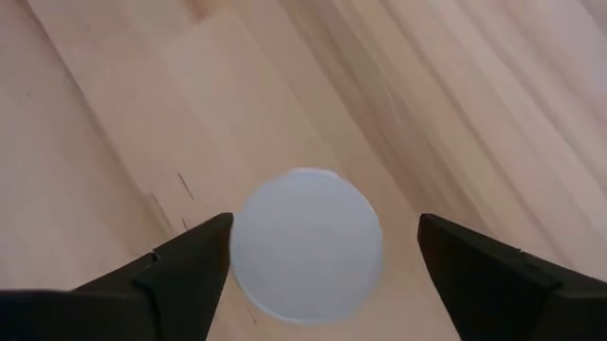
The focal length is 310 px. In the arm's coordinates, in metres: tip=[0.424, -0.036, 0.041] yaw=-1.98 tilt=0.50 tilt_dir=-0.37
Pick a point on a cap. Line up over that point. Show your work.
Cap: pixel (308, 242)
Where the gripper would land: (329, 224)
Error right in the picture ≈ -0.007 m
Error up in the picture ≈ -0.004 m
Picture right, in the arm's axes = (cos(yaw), sin(yaw)) = (cos(-1.98), sin(-1.98)) = (-0.398, -0.917)
Picture up, in the arm's axes = (-sin(yaw), cos(yaw)) = (0.917, -0.398)
Move = error right * picture right + error up * picture up = -0.007 * (-0.398, -0.917) + (-0.004) * (0.917, -0.398) = (-0.001, 0.008) m
New position = tip + move = (0.424, -0.036) + (-0.001, 0.008) = (0.423, -0.028) m
Distance to move = sqrt((-0.001)^2 + 0.008^2) = 0.008 m
Lined up to begin with (within 0.02 m)? 0.008 < 0.02, so yes
